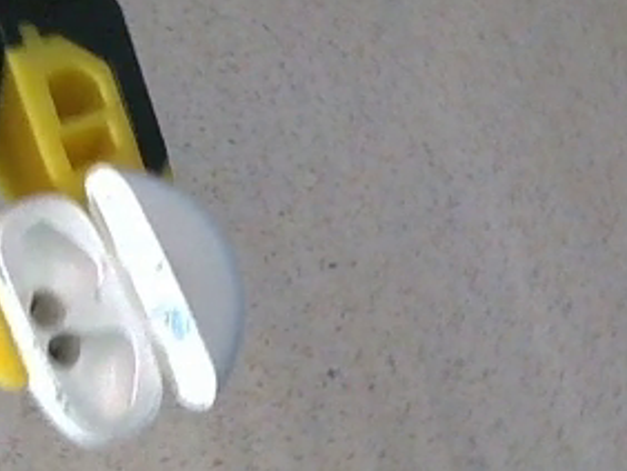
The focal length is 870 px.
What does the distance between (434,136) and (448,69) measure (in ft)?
0.205

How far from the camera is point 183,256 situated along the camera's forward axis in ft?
0.504

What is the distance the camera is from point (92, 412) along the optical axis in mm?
159

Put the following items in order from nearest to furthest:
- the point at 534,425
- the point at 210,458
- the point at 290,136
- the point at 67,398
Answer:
the point at 67,398 < the point at 210,458 < the point at 534,425 < the point at 290,136

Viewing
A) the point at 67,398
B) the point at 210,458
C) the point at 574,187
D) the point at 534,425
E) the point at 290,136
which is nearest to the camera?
the point at 67,398

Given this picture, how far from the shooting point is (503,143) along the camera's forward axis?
572mm

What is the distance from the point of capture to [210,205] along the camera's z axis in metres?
0.480

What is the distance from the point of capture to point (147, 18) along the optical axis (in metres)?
0.541

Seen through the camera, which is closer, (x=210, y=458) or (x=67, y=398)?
(x=67, y=398)

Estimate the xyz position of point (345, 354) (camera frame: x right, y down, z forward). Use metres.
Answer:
(0.016, 0.062, 0.456)

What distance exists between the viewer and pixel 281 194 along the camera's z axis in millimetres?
498

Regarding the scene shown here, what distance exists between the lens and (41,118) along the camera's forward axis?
16.6cm

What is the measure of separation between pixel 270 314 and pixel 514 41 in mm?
299

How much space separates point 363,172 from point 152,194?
1.235 ft

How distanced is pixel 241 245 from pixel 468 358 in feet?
0.448

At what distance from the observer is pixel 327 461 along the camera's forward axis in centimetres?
42.1

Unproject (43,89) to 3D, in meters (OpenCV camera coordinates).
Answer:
(-0.053, -0.028, 0.166)

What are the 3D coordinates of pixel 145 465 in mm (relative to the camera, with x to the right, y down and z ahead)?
(-77, 106, 394)

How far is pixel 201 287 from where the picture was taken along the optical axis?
0.155 metres

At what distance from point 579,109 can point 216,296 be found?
1.653 ft

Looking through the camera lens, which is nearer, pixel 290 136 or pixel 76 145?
pixel 76 145

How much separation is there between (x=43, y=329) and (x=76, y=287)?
0.011 metres
